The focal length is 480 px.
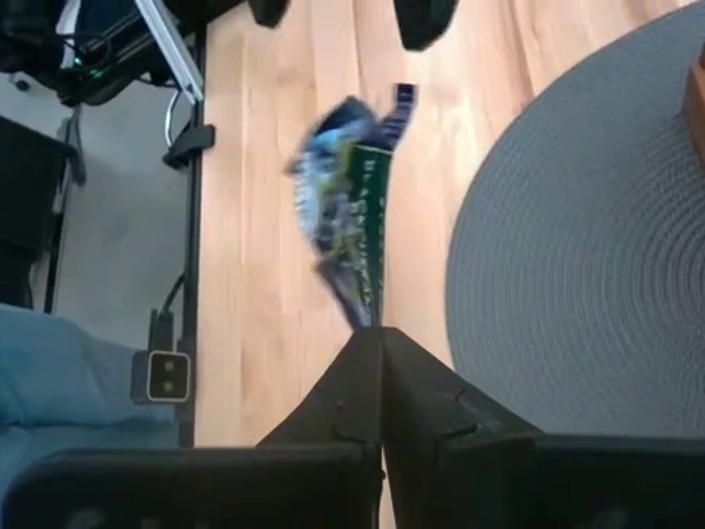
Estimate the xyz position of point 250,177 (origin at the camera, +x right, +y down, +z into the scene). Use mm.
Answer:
(-102, -87, 471)

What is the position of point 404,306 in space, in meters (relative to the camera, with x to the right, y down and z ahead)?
(0.038, 0.031, 0.358)

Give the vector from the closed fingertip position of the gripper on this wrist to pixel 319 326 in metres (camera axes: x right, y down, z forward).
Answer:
(-0.033, 0.032, 0.281)

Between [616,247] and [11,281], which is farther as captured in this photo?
[11,281]

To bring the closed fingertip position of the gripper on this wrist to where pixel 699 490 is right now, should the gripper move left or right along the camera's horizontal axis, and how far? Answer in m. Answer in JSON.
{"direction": "right", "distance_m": 0.021}

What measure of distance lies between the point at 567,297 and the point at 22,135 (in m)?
2.490

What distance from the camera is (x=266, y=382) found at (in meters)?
0.403

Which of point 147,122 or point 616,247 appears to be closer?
point 616,247

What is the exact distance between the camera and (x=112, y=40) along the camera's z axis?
0.637 m

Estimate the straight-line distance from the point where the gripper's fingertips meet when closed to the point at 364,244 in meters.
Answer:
0.025

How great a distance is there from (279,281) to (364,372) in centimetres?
34.8

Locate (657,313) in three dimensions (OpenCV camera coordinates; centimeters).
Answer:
(17.5, 2.8, 28.0)

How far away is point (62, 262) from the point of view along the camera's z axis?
2120 mm

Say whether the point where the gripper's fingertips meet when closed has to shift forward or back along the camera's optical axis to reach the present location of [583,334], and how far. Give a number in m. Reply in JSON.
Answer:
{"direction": "forward", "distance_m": 0.186}

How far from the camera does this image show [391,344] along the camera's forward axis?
95 mm

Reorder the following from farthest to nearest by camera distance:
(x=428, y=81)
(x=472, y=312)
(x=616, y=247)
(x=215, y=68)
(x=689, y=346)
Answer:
(x=215, y=68) → (x=428, y=81) → (x=472, y=312) → (x=616, y=247) → (x=689, y=346)

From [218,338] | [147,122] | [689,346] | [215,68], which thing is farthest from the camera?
[147,122]

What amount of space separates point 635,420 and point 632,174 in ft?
0.487

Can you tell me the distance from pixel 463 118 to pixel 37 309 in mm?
2360

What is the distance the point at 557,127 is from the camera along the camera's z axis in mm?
333

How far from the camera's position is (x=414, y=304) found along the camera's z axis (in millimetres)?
354

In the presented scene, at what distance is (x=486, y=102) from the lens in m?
0.365

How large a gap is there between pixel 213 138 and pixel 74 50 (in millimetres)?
322

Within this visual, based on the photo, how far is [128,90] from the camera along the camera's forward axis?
219.2 cm

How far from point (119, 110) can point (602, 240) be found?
2373mm

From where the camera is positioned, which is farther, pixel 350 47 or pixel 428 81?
pixel 350 47

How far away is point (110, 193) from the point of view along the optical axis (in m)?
2.054
